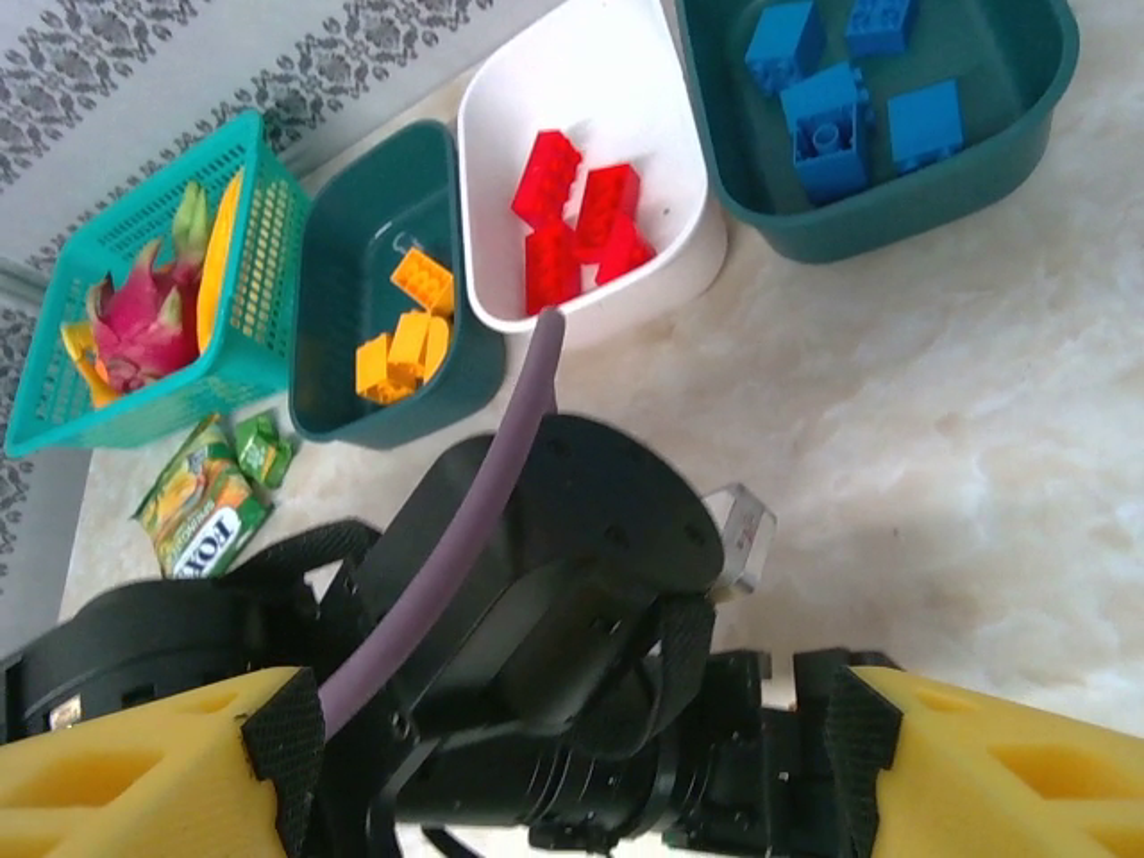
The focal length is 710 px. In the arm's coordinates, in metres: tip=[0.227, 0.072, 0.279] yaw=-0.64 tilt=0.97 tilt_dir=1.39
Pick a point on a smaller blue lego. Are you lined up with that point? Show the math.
Smaller blue lego: pixel (926, 133)
Spot straight below the gripper: (907, 713)
Gap right in the image ≈ 0.061 m
Gap up in the image ≈ 0.267 m
Image right, in the arm's axes = (cos(yaw), sin(yaw)) = (cos(-0.64), sin(-0.64)) = (0.802, -0.597)
Image up, in the arm's axes = (-sin(yaw), cos(yaw)) = (0.597, 0.802)
Move = gap right × image right + gap up × image up = 0.061 × (0.802, -0.597) + 0.267 × (0.597, 0.802) = (0.208, 0.178) m
Goal = tip + move = (0.227, 0.072) + (0.208, 0.178) = (0.435, 0.250) m
Length of the move = √(0.208² + 0.178²) = 0.274 m
Lined up (within 0.02 m)? 0.274 ≥ 0.02, so no
